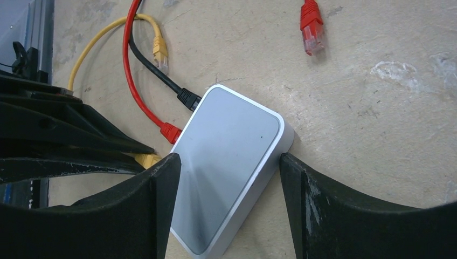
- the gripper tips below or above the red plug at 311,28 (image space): below
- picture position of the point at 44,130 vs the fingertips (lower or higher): higher
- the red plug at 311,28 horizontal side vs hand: right
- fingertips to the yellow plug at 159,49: 0.162 metres
